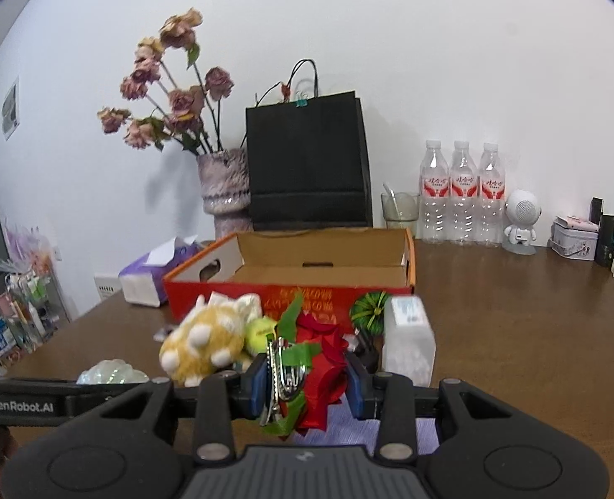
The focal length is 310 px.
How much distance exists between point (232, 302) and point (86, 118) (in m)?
1.198

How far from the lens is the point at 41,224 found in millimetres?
1306

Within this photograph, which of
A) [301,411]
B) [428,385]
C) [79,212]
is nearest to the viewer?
[301,411]

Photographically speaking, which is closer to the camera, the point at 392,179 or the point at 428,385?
the point at 428,385

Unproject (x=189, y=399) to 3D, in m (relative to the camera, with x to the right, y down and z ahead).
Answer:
(-0.036, 0.045, 0.083)

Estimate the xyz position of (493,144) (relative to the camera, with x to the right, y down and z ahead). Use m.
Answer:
(0.388, -0.232, 0.543)

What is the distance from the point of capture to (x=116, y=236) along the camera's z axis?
1067 mm

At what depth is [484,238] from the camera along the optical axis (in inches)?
24.17

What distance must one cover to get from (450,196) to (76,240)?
5.016ft

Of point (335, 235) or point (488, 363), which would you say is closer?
point (488, 363)

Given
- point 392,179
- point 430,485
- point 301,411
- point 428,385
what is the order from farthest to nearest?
point 392,179
point 428,385
point 301,411
point 430,485

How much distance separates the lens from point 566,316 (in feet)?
1.042

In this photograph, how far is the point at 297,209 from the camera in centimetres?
65.6

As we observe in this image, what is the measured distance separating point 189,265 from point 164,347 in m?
0.204

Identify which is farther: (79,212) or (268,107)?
(79,212)

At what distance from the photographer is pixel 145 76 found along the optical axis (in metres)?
0.504

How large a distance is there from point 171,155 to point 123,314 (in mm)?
569

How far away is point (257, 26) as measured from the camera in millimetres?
647

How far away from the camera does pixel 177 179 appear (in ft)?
2.901

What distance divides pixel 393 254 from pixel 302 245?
0.165m

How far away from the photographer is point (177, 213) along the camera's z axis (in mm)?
924

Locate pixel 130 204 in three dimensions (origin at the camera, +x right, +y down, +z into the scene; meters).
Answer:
(-0.631, -0.180, 0.987)

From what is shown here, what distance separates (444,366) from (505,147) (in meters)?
0.540
